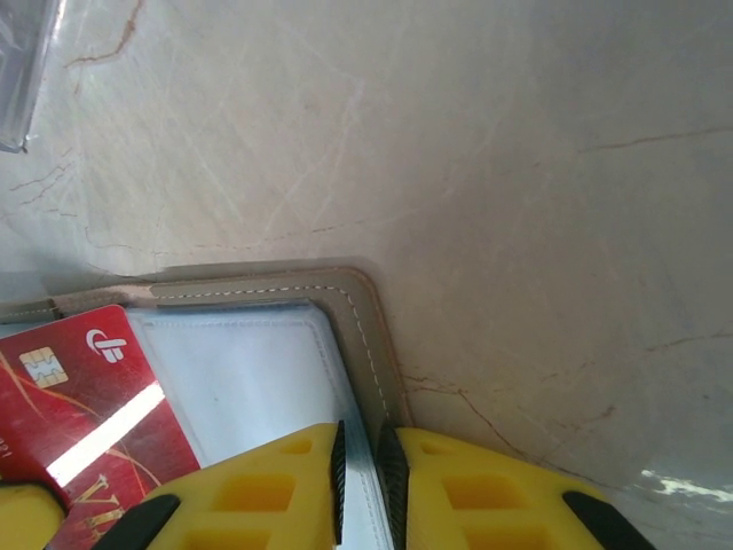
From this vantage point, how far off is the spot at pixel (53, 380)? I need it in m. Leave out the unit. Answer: 0.122
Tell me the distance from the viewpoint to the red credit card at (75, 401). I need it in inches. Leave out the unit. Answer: 4.9
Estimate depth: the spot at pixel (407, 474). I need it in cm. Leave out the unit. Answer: 7.2
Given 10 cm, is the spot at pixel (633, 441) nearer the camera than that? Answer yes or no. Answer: yes
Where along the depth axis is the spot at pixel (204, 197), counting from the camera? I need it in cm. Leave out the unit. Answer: 9.1
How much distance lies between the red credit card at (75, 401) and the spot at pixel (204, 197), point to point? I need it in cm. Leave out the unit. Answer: 7.8
